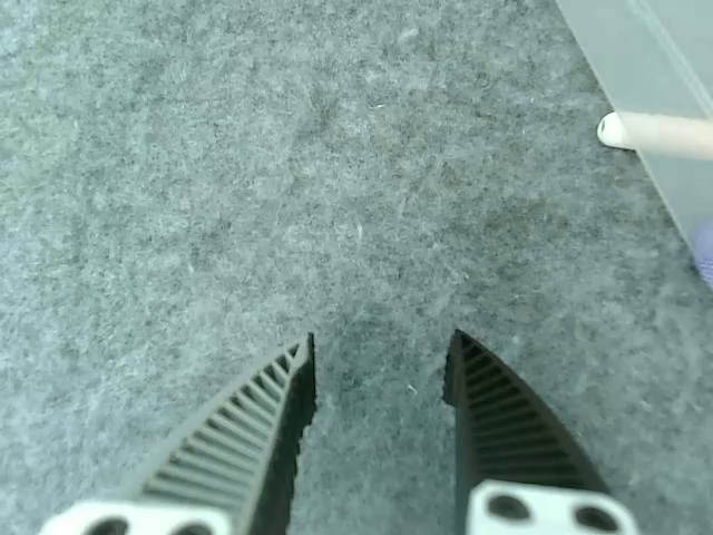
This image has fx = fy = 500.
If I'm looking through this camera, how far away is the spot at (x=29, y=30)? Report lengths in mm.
The camera sees the spot at (x=29, y=30) at a depth of 184 millimetres.
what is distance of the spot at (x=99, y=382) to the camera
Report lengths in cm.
The distance between the lens and the spot at (x=99, y=382) is 15.1 centimetres.
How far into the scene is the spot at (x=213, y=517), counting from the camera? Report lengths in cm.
The distance from the camera to the spot at (x=213, y=517) is 7.2 centimetres.
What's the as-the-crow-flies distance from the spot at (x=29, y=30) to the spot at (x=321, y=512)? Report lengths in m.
Between the spot at (x=29, y=30) and the spot at (x=321, y=512), the distance is 0.195 metres.
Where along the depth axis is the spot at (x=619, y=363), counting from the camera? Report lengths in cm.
The spot at (x=619, y=363) has a depth from the camera of 15.0 centimetres.
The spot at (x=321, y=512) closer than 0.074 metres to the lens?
No
